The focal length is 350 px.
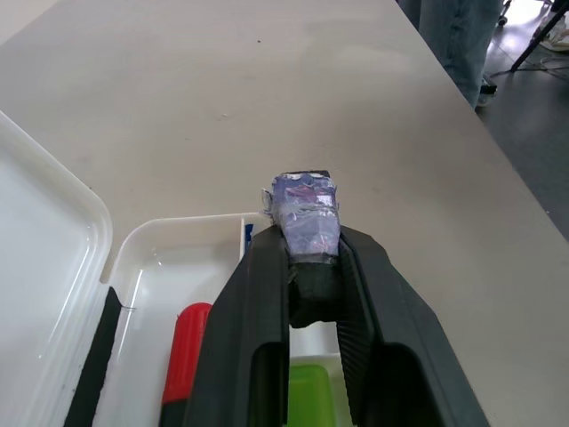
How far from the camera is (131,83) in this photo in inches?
11.60

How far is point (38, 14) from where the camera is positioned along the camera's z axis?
464 mm

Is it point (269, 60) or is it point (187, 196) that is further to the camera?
point (269, 60)

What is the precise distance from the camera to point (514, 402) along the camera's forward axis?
0.103 metres

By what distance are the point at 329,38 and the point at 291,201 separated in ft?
0.987

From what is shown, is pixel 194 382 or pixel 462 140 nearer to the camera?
pixel 194 382

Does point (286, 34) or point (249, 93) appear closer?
point (249, 93)

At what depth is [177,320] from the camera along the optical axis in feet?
0.415

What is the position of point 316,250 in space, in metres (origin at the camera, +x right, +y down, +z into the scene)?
(0.008, 0.008, 0.083)

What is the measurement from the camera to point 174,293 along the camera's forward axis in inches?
5.62

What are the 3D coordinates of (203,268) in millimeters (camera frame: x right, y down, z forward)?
(-34, 22, 149)

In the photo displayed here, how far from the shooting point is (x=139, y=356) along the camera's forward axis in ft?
0.421

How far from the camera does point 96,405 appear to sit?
0.119 m

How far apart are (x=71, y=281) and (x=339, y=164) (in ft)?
0.455

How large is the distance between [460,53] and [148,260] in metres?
1.018

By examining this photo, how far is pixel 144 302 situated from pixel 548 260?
165mm

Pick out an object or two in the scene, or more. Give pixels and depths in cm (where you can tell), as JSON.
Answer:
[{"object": "red marker", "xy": [185, 349], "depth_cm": 11.4}, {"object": "lime-green marker", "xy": [312, 396]}]

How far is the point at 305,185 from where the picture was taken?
0.328ft
